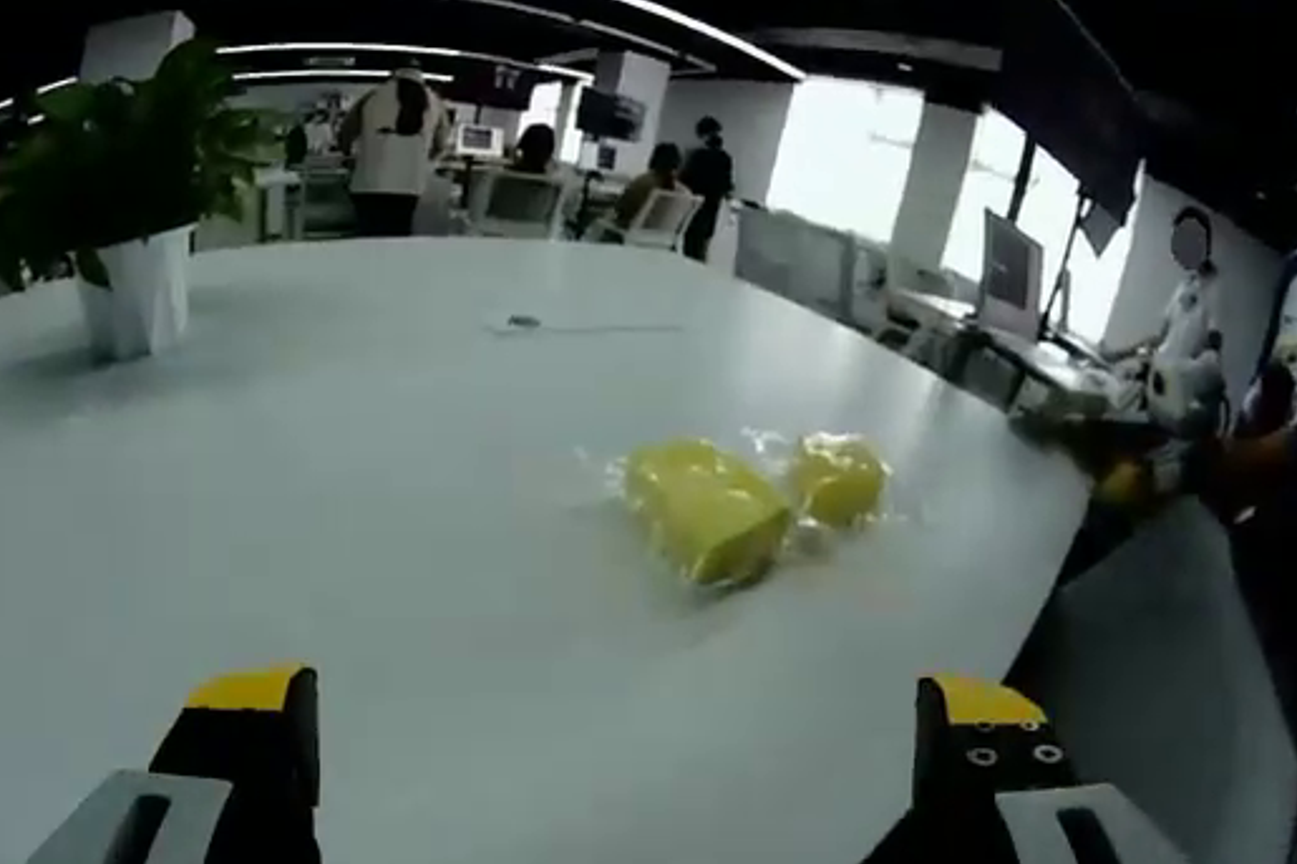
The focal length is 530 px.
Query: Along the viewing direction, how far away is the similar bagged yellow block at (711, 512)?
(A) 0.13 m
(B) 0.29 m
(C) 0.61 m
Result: B
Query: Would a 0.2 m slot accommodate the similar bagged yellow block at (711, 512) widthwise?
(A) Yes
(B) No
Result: A
